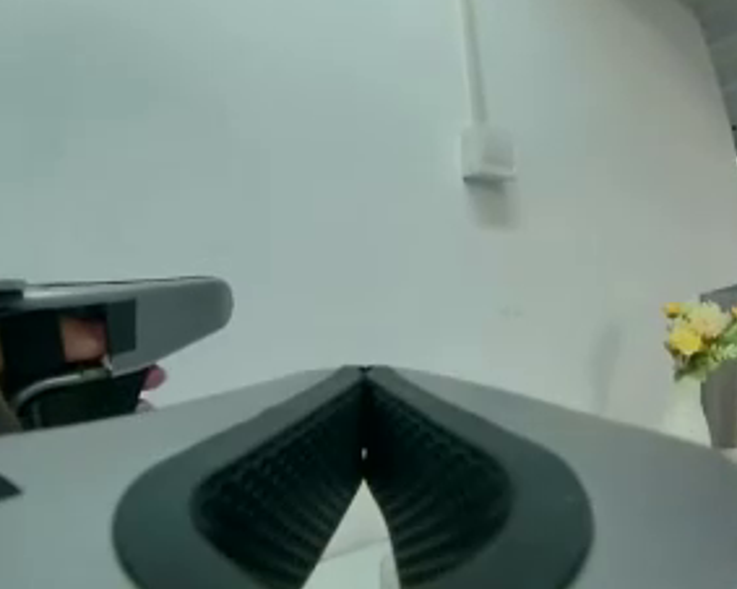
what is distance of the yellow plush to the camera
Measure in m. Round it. not in this picture
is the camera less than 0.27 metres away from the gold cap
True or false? not found
